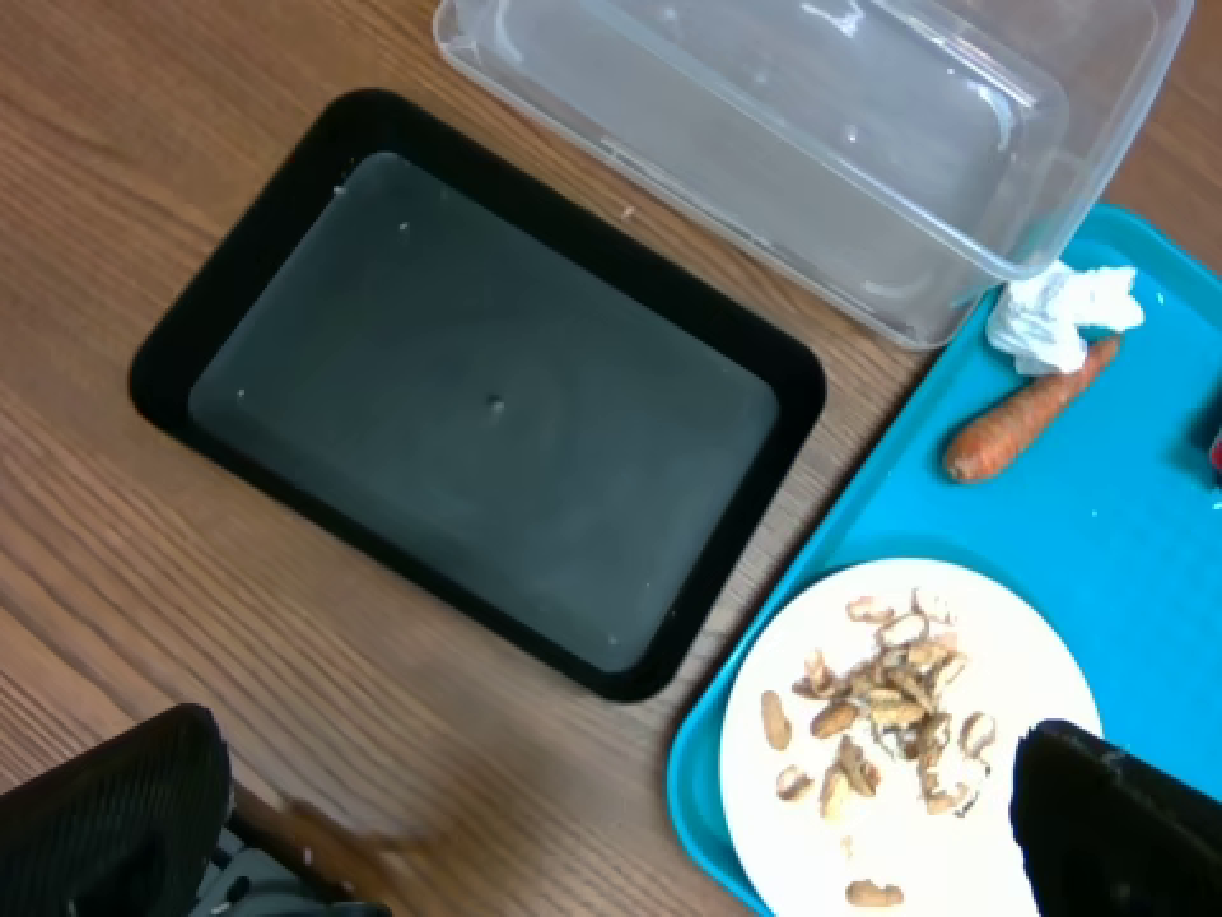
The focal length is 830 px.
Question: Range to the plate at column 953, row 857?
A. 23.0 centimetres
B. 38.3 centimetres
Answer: B. 38.3 centimetres

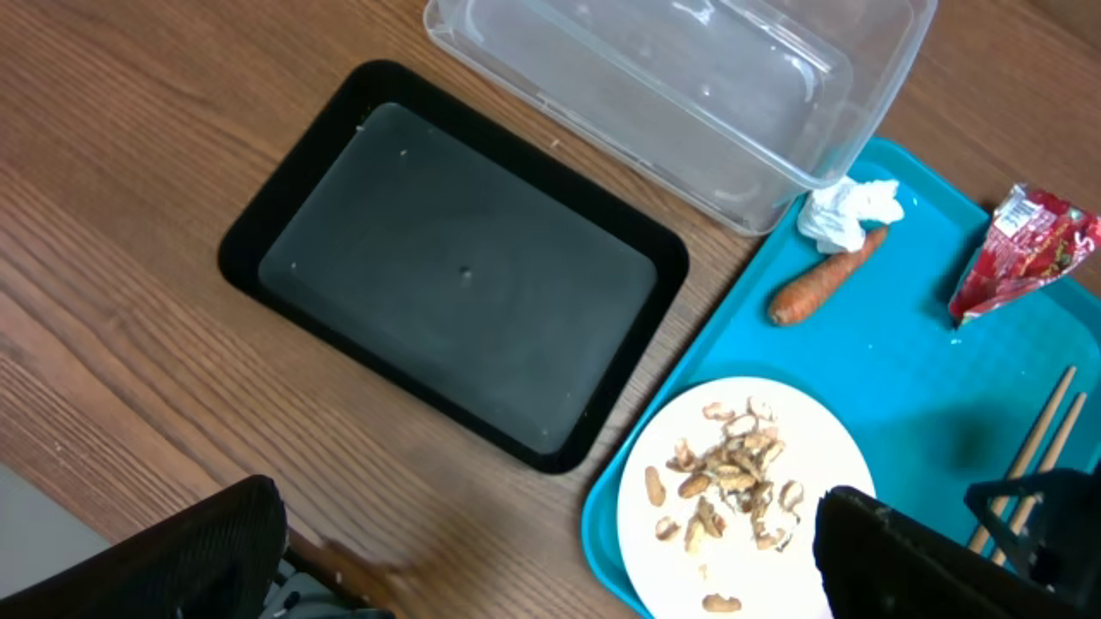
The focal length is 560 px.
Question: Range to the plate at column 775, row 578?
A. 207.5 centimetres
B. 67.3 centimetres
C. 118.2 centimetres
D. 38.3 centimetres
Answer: D. 38.3 centimetres

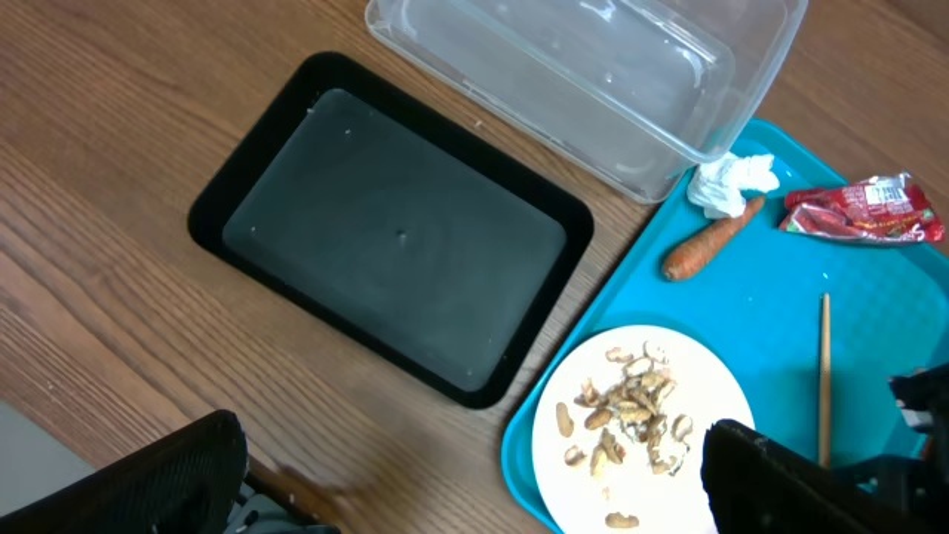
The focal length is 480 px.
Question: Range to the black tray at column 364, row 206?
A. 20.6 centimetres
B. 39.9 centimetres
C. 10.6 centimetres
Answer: B. 39.9 centimetres

